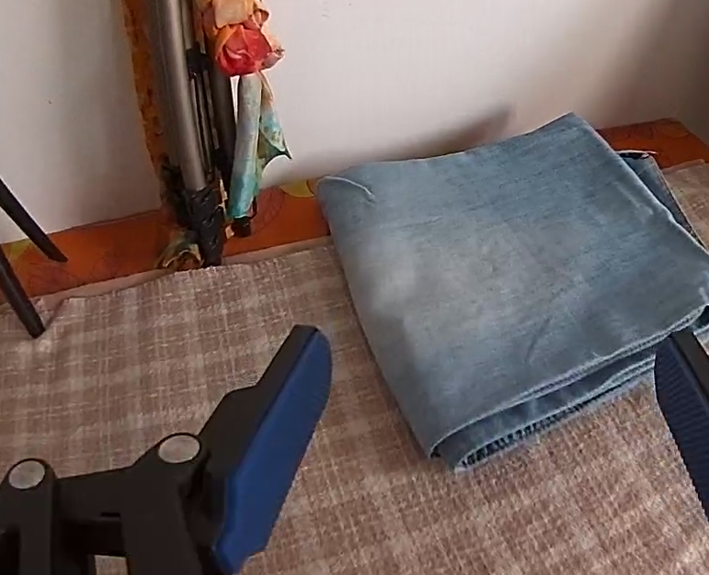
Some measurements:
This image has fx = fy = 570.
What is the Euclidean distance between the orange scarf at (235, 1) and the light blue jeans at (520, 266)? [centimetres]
26
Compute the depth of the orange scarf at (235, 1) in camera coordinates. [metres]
0.31
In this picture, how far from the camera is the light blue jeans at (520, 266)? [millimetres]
381
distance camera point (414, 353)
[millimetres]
342
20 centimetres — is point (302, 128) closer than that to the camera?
no
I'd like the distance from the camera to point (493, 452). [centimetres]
32
